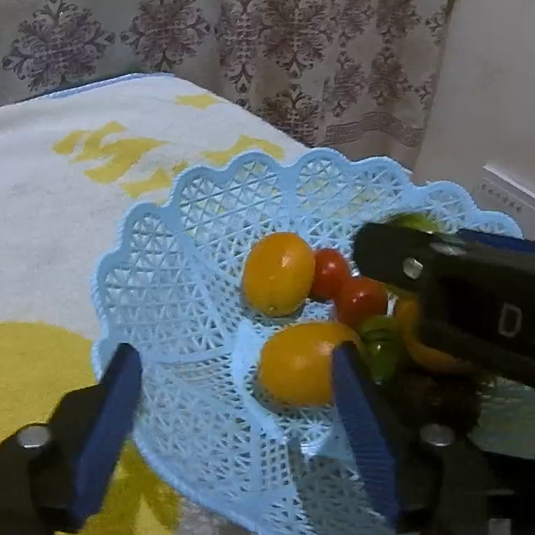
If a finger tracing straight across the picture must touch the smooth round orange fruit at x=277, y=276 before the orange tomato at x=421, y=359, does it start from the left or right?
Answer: left
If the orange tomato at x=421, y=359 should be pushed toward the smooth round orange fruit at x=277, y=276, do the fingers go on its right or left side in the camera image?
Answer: right
